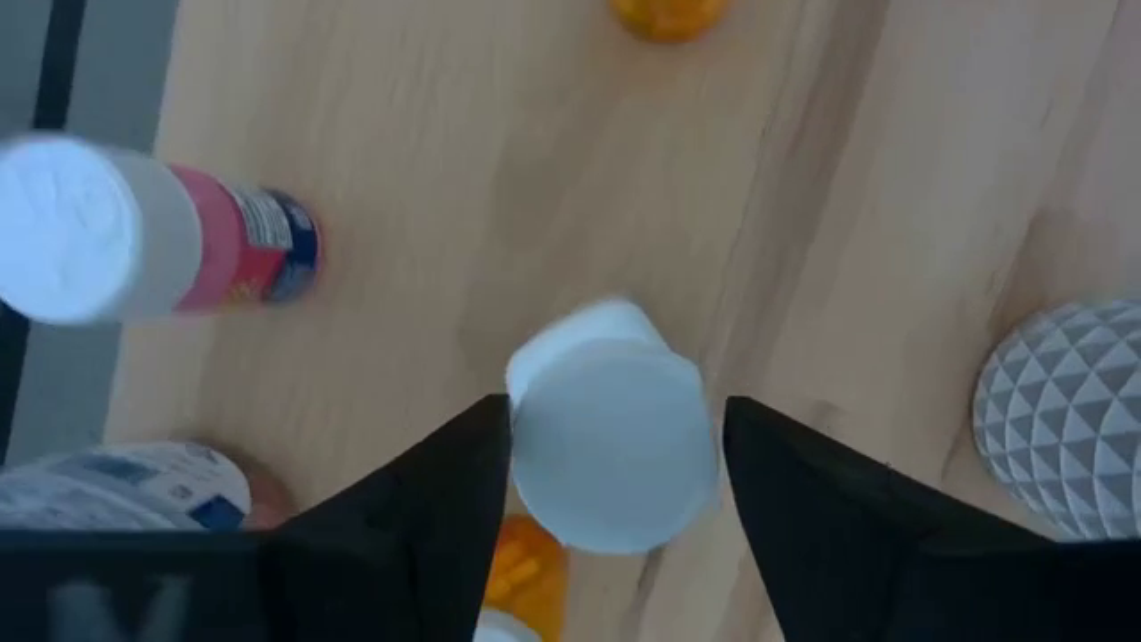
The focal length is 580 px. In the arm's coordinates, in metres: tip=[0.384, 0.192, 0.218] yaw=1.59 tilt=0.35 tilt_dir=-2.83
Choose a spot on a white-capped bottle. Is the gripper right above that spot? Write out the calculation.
White-capped bottle: pixel (612, 444)
Spot straight below the gripper: (627, 427)
Gap right in the image ≈ -0.003 m
Gap up in the image ≈ -0.002 m
Image right, in the arm's axes = (cos(yaw), sin(yaw)) = (cos(1.59), sin(1.59)) = (-0.019, 1.000)
Image up, in the arm's axes = (-sin(yaw), cos(yaw)) = (-1.000, -0.019)
Move = gap right × image right + gap up × image up = -0.003 × (-0.019, 1.000) + (-0.002) × (-1.000, -0.019) = (0.002, -0.003) m
New position = tip + move = (0.384, 0.192) + (0.002, -0.003) = (0.386, 0.189) m
Length of the move = √(0.002² + (-0.003)²) = 0.004 m
Lined up (within 0.02 m)? 0.004 < 0.02, so yes
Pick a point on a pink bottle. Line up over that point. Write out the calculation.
Pink bottle: pixel (179, 241)
Spot straight below the gripper: (627, 427)
Gap right in the image ≈ -0.097 m
Gap up in the image ≈ 0.038 m
Image right, in the arm's axes = (cos(yaw), sin(yaw)) = (cos(1.59), sin(1.59)) = (-0.019, 1.000)
Image up, in the arm's axes = (-sin(yaw), cos(yaw)) = (-1.000, -0.019)
Move = gap right × image right + gap up × image up = -0.097 × (-0.019, 1.000) + 0.038 × (-1.000, -0.019) = (-0.036, -0.098) m
New position = tip + move = (0.384, 0.192) + (-0.036, -0.098) = (0.348, 0.094) m
Length of the move = √((-0.036)² + (-0.098)²) = 0.104 m
Lined up to begin with (within 0.02 m)? 0.104 ≥ 0.02, so no
